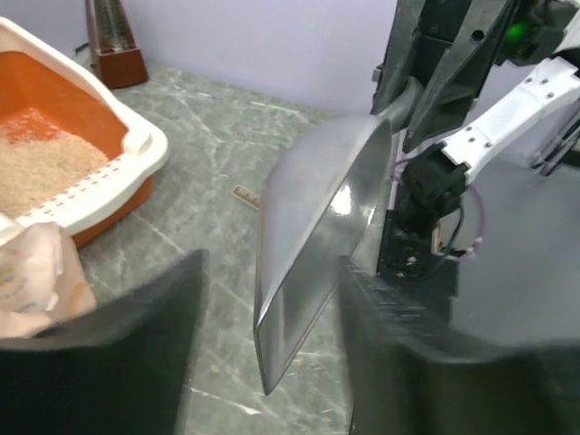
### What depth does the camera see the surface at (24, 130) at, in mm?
It's roughly 675 mm from the lens.

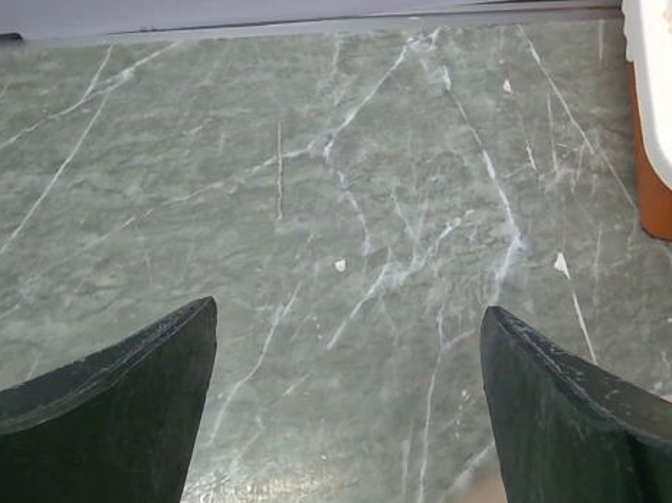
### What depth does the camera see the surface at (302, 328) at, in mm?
It's roughly 421 mm from the lens.

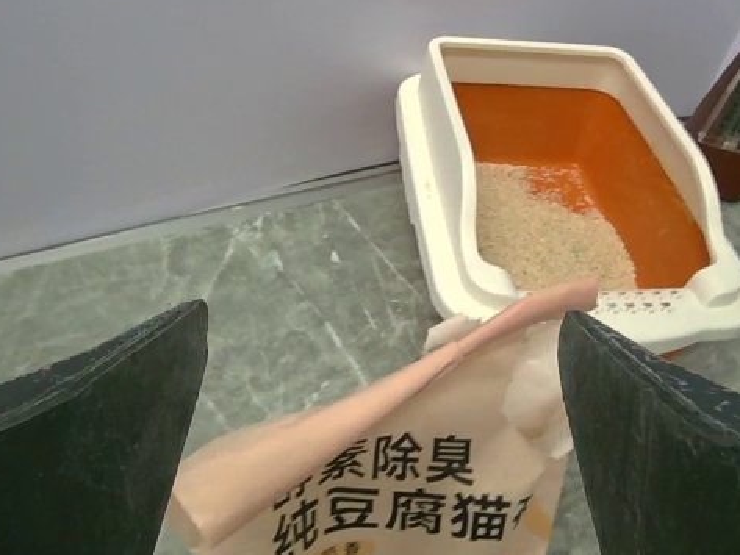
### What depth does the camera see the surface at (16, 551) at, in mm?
It's roughly 81 mm from the lens.

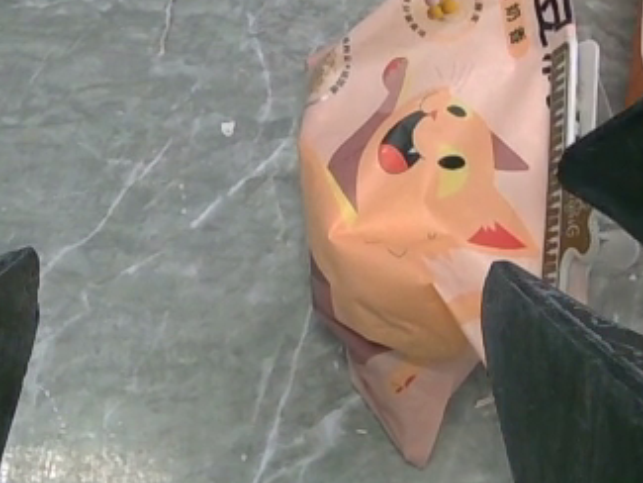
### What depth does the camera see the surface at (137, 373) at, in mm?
It's roughly 394 mm from the lens.

